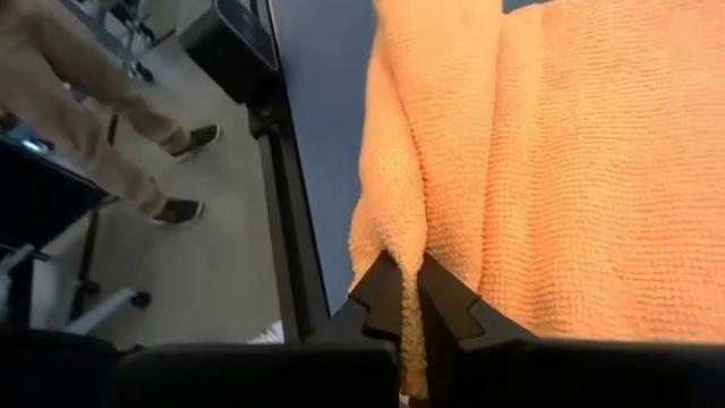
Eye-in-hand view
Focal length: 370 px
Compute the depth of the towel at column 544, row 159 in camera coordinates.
0.12 metres

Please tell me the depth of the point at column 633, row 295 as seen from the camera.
0.10 metres

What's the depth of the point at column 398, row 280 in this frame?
0.08 metres

